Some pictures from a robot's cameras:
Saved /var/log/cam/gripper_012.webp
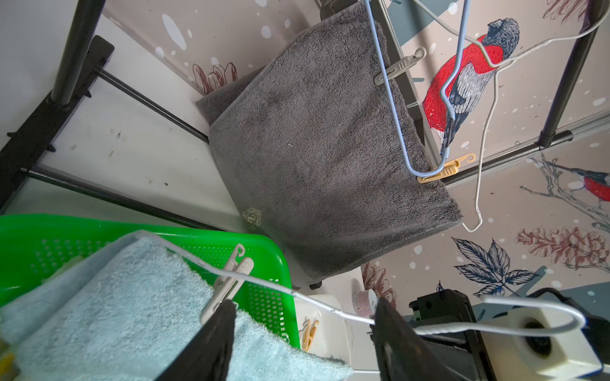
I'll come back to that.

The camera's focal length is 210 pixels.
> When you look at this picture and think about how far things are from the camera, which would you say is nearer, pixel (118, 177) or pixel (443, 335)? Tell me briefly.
Closer: pixel (443, 335)
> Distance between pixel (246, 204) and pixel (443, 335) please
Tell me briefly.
Roughly 383mm.
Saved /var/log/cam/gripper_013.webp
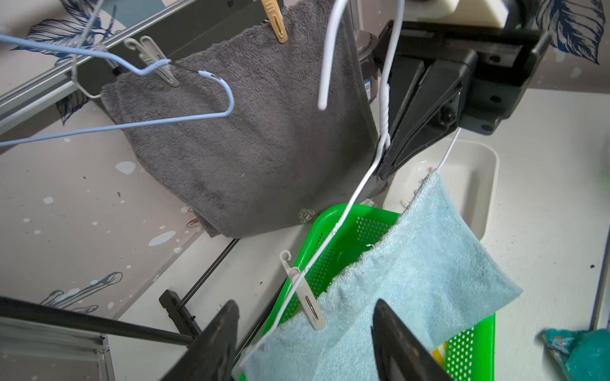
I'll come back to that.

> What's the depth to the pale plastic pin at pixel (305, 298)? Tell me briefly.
197mm from the camera.
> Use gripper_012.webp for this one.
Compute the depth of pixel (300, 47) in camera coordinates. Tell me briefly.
It's about 313mm away.
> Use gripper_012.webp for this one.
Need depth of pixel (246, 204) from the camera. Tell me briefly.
The camera is 466mm from pixel (246, 204).
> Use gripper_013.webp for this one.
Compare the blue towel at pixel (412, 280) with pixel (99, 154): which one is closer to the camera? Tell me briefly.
The blue towel at pixel (412, 280) is the nearer one.
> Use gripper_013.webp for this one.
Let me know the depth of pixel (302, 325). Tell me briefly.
199mm or so.
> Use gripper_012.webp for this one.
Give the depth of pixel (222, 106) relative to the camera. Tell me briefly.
Approximately 422mm.
